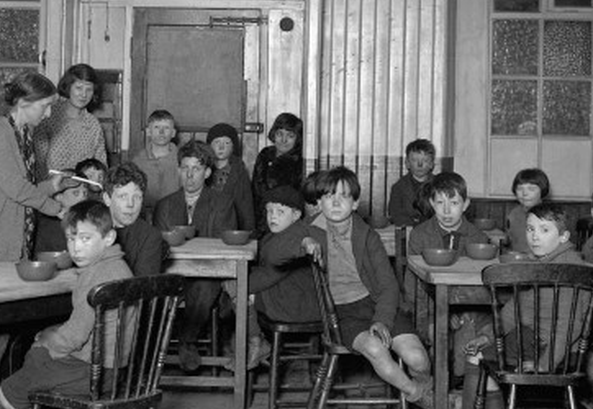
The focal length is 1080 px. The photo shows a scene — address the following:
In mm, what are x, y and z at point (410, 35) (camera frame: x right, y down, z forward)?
(816, -1216, 7708)

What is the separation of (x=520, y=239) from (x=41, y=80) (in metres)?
2.82

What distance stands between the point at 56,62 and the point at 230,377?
285 centimetres

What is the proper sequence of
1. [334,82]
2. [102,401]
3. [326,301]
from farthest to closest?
[334,82], [326,301], [102,401]

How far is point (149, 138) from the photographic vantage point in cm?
683

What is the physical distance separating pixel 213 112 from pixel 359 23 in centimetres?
125

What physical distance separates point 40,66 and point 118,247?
413cm

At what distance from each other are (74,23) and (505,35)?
3201 millimetres

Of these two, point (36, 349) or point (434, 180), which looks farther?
point (434, 180)

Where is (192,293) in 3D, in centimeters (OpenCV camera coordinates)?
(-59, 51, 611)

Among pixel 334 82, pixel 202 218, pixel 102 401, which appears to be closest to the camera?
pixel 102 401

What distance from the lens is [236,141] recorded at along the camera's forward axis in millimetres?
7238

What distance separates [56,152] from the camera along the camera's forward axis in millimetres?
6841

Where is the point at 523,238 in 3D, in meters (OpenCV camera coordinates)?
(1.28, 0.19, 6.16)

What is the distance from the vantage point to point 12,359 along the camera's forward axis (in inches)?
193

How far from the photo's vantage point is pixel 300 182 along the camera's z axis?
726cm

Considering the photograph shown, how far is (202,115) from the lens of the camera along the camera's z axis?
7.94 meters

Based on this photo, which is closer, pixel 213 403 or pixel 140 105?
pixel 213 403

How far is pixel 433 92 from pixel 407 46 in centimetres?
38

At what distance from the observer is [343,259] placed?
17.3 feet

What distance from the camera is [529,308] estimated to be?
15.6 feet

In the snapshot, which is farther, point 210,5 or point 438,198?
point 210,5

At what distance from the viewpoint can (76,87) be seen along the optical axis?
22.0 ft
